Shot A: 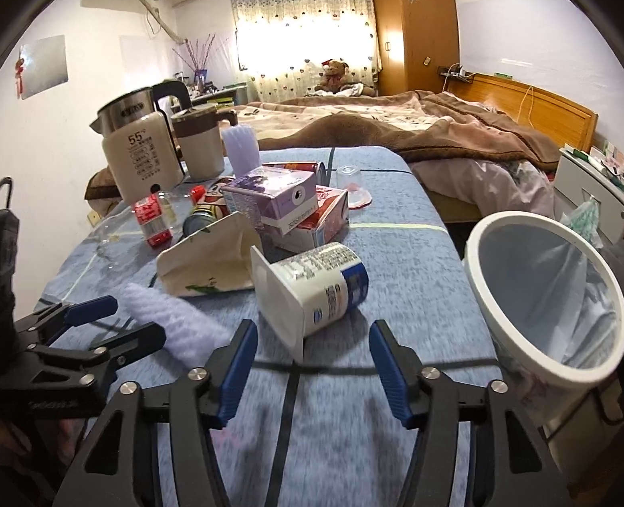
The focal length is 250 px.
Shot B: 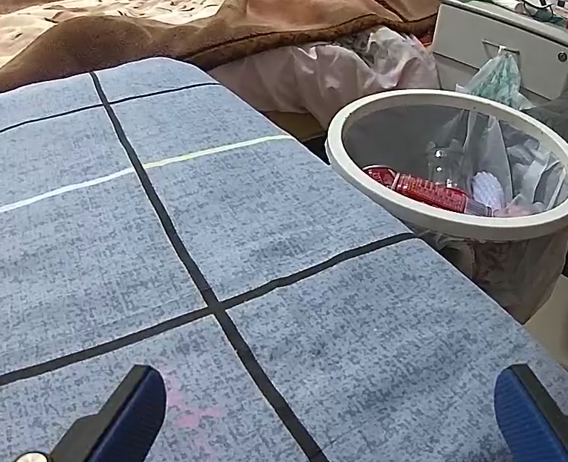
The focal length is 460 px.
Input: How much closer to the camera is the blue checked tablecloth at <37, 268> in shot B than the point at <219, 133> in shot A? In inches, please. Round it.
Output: 6 inches
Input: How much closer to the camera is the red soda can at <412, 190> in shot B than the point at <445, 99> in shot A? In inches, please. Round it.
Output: 38 inches
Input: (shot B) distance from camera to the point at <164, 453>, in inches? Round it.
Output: ~7 inches
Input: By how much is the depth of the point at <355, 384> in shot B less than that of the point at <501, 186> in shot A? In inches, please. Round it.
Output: 15 inches
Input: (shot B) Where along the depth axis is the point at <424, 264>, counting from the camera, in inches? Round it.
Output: ~11 inches
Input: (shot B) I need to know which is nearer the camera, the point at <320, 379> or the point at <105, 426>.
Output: the point at <105, 426>
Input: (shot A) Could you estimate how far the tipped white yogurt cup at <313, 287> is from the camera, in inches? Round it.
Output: ~5 inches
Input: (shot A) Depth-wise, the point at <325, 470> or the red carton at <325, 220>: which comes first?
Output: the point at <325, 470>
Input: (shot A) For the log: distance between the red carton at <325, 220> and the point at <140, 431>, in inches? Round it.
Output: ~8 inches
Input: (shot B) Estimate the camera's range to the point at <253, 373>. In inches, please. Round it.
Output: ~8 inches
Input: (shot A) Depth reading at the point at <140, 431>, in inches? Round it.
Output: ~2 inches
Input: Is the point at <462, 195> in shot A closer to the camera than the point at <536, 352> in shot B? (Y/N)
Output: N
